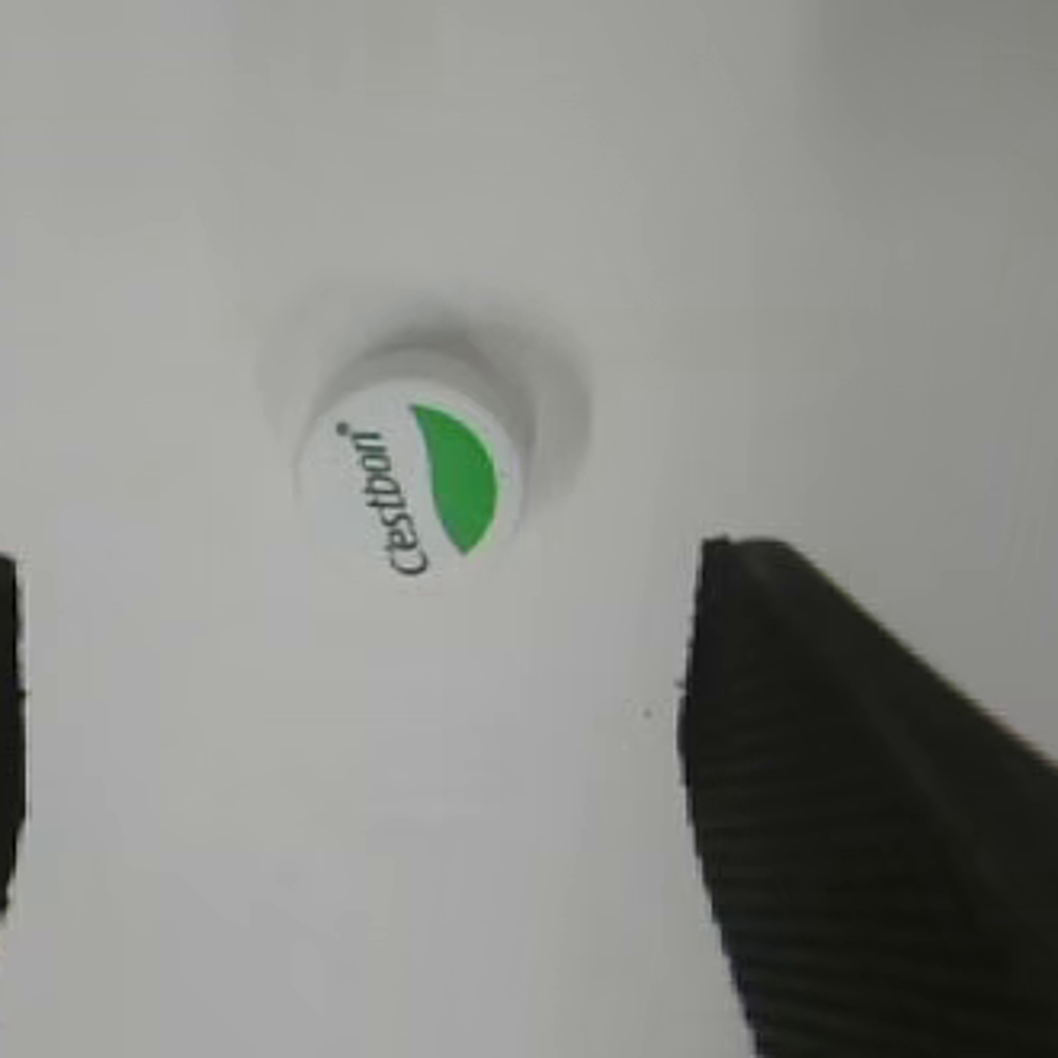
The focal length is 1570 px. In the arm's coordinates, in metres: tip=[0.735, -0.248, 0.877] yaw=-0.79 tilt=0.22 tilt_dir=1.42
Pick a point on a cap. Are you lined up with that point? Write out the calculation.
Cap: pixel (411, 476)
Spot straight below the gripper: (432, 371)
Error right in the image: about -0.002 m
Error up in the image: about -0.013 m
Image right, in the arm's axes = (cos(yaw), sin(yaw)) = (cos(-0.79), sin(-0.79)) = (0.704, -0.710)
Image up, in the arm's axes = (-sin(yaw), cos(yaw)) = (0.710, 0.704)
Move = error right * image right + error up * image up = -0.002 * (0.704, -0.710) + (-0.013) * (0.710, 0.704) = (-0.011, -0.008) m
Goal = tip + move = (0.735, -0.248) + (-0.011, -0.008) = (0.724, -0.256) m
Length of the move = sqrt((-0.011)^2 + (-0.008)^2) = 0.014 m
Lined up (within 0.02 m)? 0.014 < 0.02, so yes
